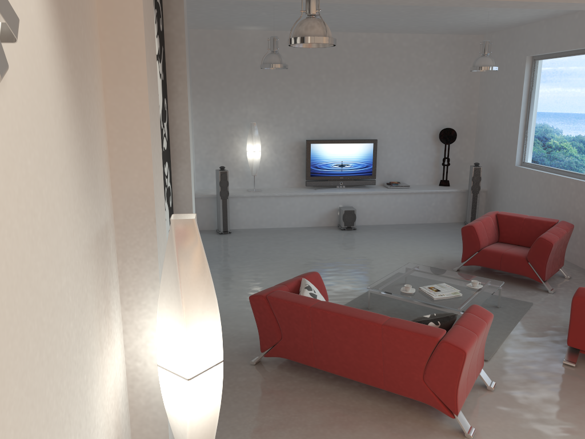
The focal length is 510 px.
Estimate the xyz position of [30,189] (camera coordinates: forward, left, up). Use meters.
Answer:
(1.43, 0.74, 0.08)

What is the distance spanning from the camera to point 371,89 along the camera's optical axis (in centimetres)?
958

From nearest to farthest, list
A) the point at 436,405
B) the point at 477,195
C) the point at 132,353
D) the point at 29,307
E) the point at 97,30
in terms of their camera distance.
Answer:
the point at 29,307 → the point at 97,30 → the point at 132,353 → the point at 436,405 → the point at 477,195

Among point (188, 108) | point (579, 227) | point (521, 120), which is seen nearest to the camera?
point (188, 108)

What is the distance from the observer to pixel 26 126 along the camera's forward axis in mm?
1412

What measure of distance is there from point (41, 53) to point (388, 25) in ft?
25.4

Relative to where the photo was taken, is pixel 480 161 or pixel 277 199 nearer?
pixel 277 199

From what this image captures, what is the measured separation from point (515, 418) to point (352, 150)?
21.2ft

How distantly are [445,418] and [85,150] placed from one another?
315cm

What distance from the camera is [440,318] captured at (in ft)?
12.5

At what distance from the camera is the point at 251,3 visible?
6541mm

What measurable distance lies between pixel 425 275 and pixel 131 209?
4256mm

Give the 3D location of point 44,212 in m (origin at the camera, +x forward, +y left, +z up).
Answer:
(1.53, 0.75, 0.02)

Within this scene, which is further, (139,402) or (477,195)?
(477,195)

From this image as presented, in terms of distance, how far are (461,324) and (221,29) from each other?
7120 millimetres

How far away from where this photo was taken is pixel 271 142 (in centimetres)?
956

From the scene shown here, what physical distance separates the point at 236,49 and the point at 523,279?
19.9ft

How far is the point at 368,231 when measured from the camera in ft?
29.8

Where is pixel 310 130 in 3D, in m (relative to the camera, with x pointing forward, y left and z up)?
(9.61, -0.34, 1.68)

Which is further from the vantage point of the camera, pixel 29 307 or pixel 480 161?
pixel 480 161

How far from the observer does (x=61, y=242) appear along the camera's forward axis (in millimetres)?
1687

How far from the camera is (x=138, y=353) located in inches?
104

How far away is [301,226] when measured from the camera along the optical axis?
9389mm
